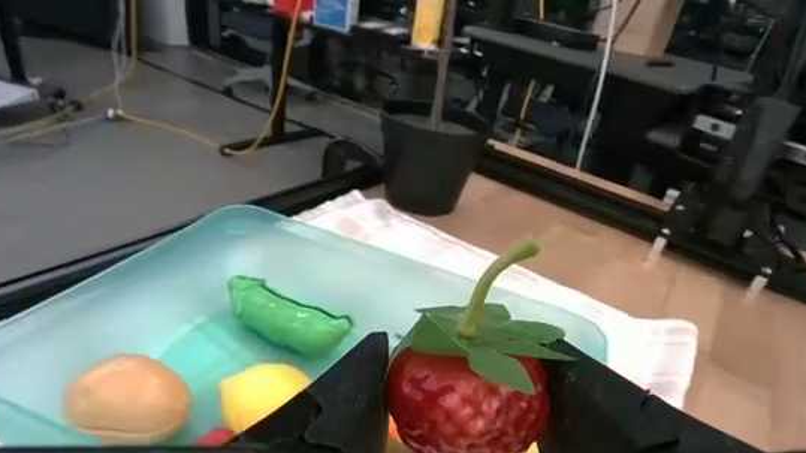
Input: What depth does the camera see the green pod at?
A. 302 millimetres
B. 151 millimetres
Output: A
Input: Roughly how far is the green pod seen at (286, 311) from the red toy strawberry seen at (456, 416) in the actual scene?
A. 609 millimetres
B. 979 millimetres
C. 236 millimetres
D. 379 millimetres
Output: C
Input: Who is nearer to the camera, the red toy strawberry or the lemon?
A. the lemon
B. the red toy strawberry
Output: B
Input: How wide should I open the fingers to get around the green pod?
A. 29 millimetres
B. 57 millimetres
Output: A
